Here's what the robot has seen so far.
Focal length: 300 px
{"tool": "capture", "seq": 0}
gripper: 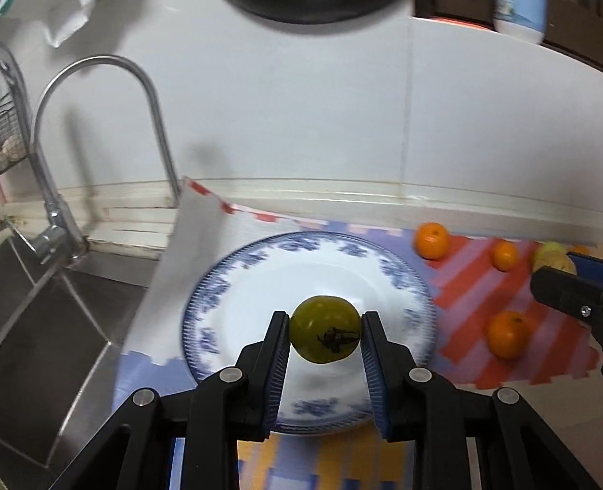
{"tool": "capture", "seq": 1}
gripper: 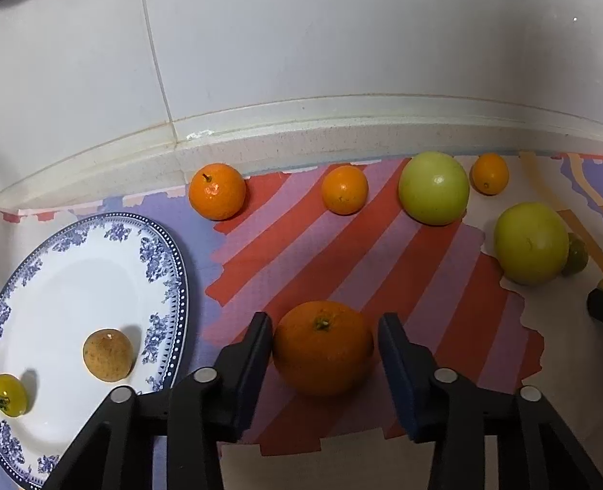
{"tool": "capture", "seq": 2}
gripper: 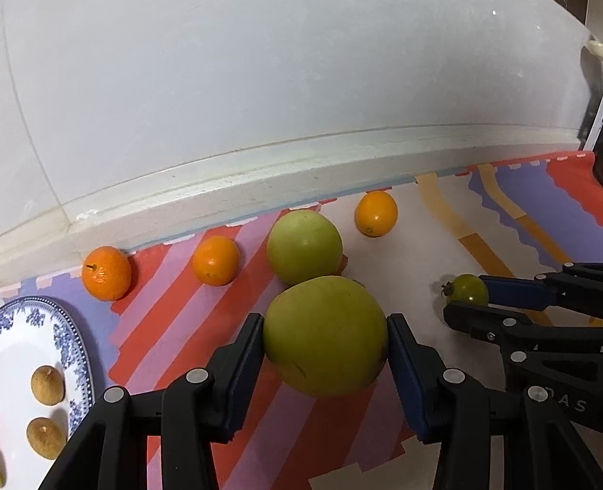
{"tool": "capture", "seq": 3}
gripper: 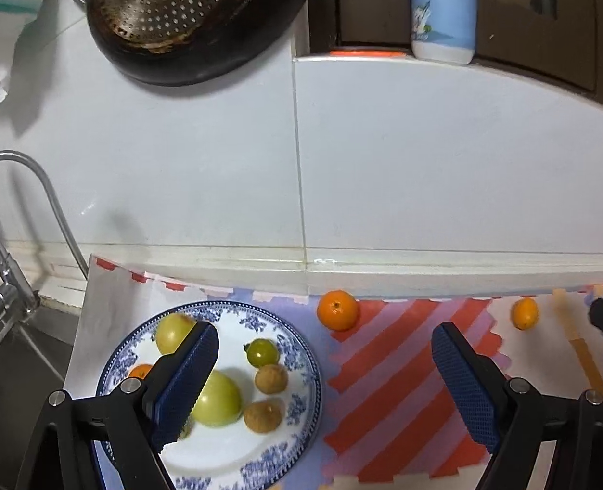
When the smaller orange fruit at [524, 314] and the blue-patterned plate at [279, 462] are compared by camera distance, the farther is the smaller orange fruit.
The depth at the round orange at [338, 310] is 275 millimeters.
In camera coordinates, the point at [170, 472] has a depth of 165 millimeters.
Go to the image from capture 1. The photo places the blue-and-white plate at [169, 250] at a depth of 176 millimeters.
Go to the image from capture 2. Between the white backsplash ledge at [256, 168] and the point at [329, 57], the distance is 102 millimeters.
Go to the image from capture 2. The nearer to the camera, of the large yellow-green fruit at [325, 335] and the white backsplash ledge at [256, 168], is the large yellow-green fruit.
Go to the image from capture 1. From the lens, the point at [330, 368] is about 101 millimeters away.
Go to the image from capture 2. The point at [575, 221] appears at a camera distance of 238 millimeters.
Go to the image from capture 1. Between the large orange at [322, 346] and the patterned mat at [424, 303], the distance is 74 millimeters.
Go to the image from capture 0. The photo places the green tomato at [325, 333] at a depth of 109 millimeters.
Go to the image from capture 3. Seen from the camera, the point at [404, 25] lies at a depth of 224 millimeters.
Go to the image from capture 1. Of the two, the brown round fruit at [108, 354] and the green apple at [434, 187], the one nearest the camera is the brown round fruit.
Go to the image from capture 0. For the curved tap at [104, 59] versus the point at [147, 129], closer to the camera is the curved tap at [104, 59].
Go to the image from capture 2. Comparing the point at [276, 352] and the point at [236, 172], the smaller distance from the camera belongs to the point at [276, 352].
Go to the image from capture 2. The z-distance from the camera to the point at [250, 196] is 226 millimeters.
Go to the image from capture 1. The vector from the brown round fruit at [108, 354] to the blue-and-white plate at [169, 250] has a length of 79 millimeters.
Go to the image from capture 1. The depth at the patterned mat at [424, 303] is 148 millimeters.
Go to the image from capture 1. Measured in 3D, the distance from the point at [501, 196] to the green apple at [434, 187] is 92 millimeters.
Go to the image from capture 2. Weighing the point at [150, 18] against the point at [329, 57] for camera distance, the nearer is the point at [150, 18].
